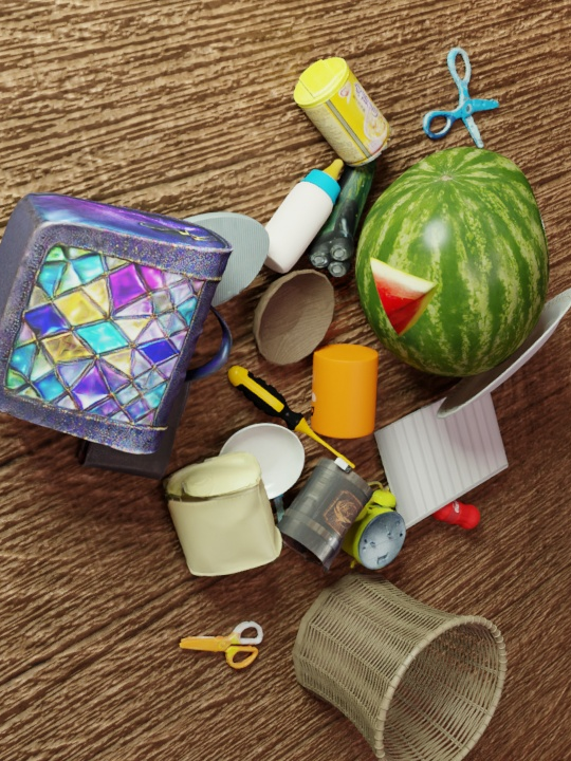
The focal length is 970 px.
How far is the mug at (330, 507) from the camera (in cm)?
120.2
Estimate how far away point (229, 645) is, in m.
1.18
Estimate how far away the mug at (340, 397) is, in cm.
118.4
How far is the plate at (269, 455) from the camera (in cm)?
113.1
